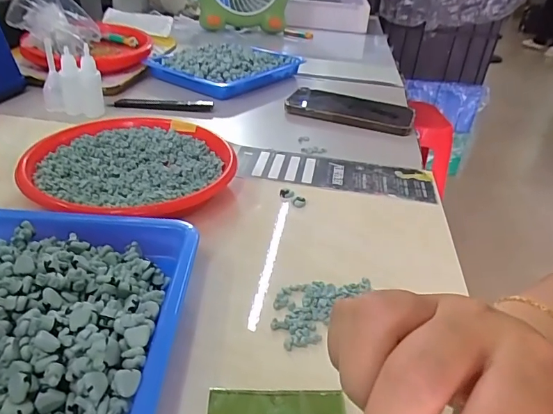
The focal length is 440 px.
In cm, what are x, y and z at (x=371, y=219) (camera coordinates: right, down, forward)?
(8.1, 1.1, 38.0)

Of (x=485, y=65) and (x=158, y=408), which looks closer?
(x=158, y=408)

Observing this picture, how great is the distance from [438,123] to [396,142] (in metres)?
1.10

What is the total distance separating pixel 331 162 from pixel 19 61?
48.9cm

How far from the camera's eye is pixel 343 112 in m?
0.57

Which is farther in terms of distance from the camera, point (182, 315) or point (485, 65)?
point (485, 65)

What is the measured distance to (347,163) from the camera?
47.1 centimetres

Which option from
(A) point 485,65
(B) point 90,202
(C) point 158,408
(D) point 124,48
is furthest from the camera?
(A) point 485,65

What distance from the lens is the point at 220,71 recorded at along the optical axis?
0.62 m

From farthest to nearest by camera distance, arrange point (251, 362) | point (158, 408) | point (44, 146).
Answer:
point (44, 146) → point (251, 362) → point (158, 408)

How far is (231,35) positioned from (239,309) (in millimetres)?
965

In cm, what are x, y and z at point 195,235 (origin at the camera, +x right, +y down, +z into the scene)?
(-5.6, 2.0, 30.9)

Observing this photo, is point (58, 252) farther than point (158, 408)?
Yes

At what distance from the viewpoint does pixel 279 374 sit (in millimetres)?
244

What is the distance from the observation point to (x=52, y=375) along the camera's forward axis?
0.642 feet

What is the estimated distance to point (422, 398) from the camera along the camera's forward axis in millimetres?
111

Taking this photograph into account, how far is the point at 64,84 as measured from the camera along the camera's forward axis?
0.51 metres

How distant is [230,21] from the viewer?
1.06m

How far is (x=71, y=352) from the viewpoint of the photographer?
207 millimetres

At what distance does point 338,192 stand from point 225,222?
0.12 meters

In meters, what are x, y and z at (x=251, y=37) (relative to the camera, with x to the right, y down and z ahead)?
(-0.063, -0.426, 1.110)

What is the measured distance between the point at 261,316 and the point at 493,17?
2.25m

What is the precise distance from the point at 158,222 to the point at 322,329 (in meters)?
0.13
